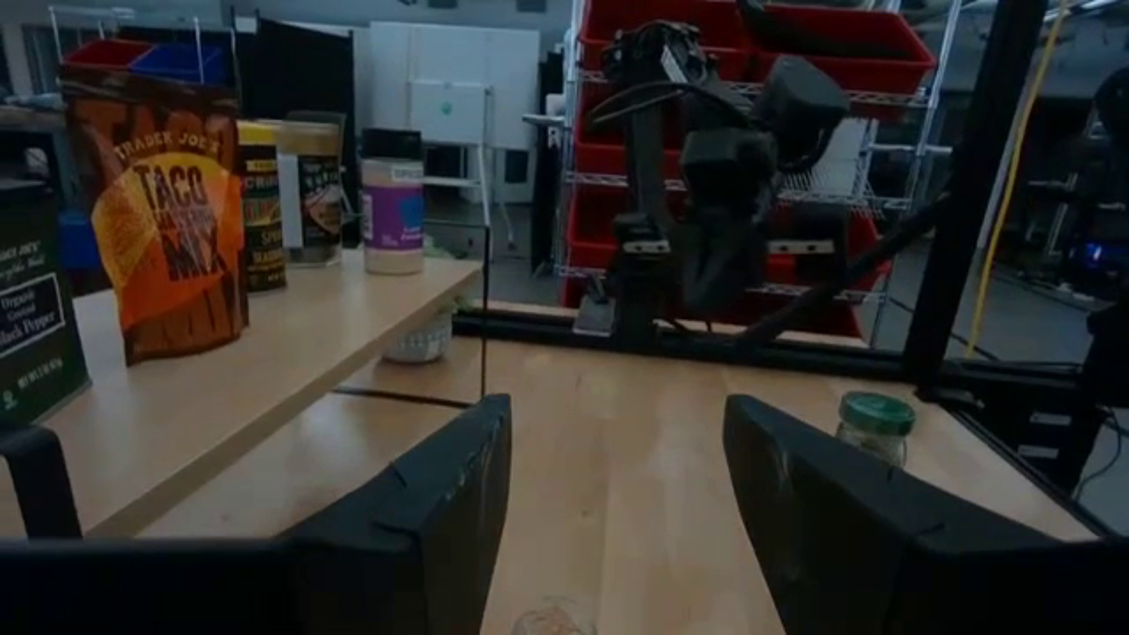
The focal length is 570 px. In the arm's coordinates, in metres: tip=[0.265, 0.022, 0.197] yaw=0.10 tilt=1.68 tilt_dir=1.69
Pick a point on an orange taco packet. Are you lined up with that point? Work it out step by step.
Orange taco packet: pixel (170, 221)
Going straight down, the gripper lands: below the picture
Error right in the picture ≈ -0.193 m
Error up in the picture ≈ 0.154 m
Picture right, in the arm's axes = (cos(yaw), sin(yaw)) = (cos(0.10), sin(0.10)) = (0.995, 0.100)
Picture up, in the arm's axes = (-sin(yaw), cos(yaw)) = (-0.100, 0.995)
Move = error right × picture right + error up × picture up = -0.193 × (0.995, 0.100) + 0.154 × (-0.100, 0.995) = (-0.207, 0.134) m
Goal = tip + move = (0.265, 0.022) + (-0.207, 0.134) = (0.058, 0.156) m
Distance to move = √((-0.207)² + 0.134²) = 0.247 m
Lined up (within 0.02 m)? 0.247 ≥ 0.02, so no
